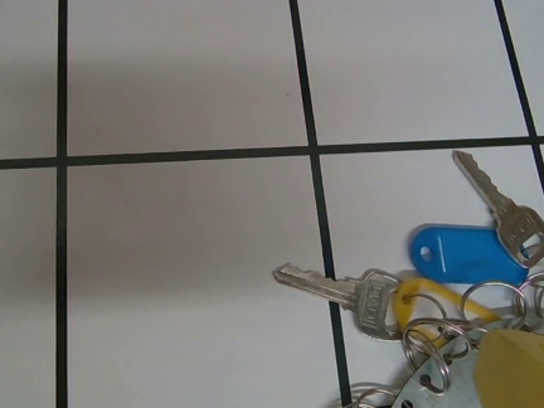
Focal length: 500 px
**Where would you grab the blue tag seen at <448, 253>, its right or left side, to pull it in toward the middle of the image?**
Left.

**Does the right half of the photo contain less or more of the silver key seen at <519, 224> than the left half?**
More.

